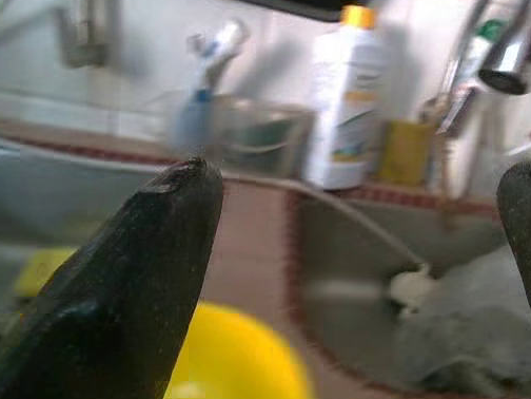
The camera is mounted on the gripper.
Suppose the lens faces south horizontally: is the white bottle at (x=346, y=109) more to the west or east of the image centre?
(A) east
(B) west
(B) west
If a robot asked for the item further right, in the camera's view, chose wrongly, which did it take, the faucet or the white bottle at (x=346, y=109)?
(A) the faucet
(B) the white bottle
(B) the white bottle
To keep the faucet in view, which half of the photo should you cover, the left or right?
(A) right
(B) left
(B) left
